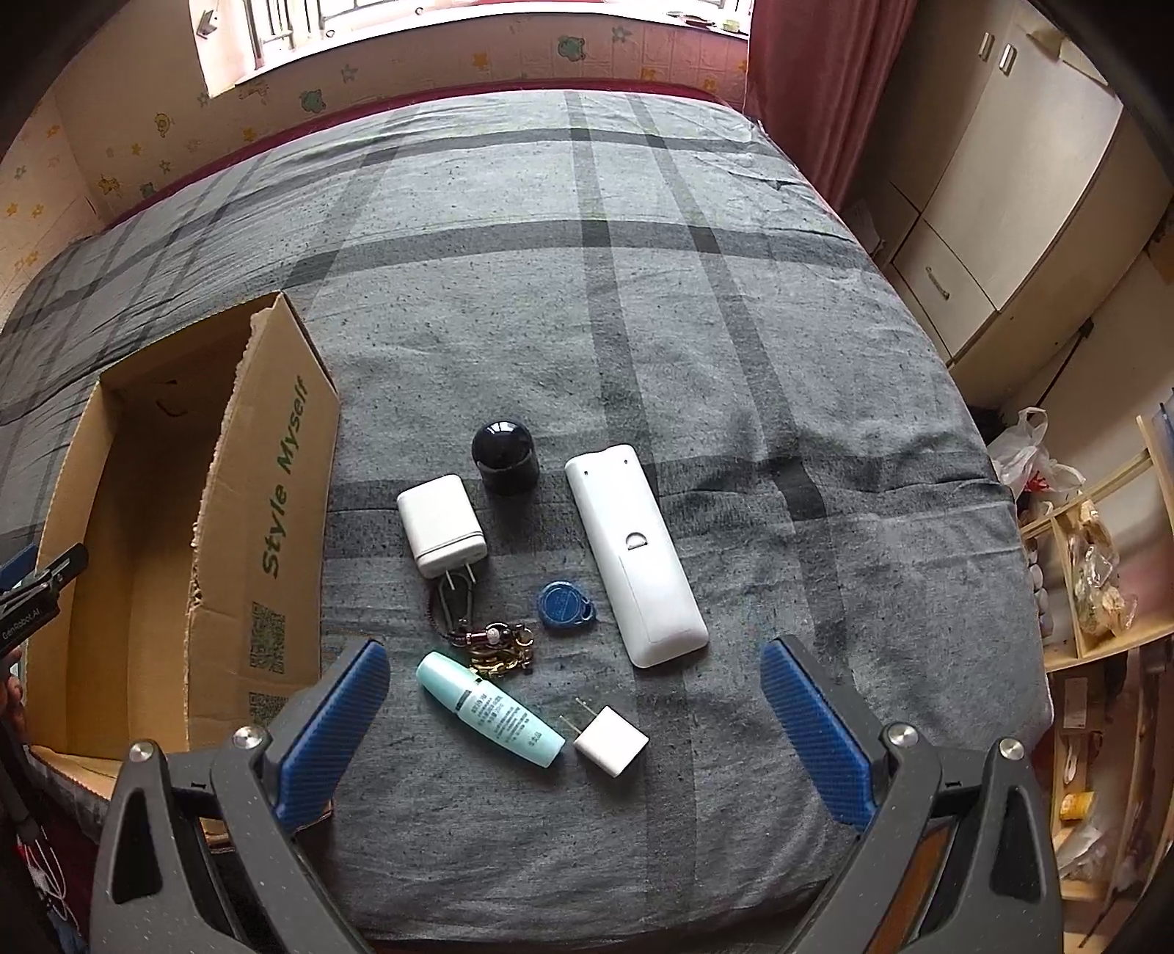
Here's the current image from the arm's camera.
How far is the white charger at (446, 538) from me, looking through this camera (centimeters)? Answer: 24.5
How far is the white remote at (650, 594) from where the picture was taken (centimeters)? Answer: 24.1
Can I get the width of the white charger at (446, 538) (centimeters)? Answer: 4.1
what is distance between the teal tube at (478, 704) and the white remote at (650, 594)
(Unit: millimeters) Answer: 108
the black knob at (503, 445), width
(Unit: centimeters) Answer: 3.5
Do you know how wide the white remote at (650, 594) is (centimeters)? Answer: 4.4
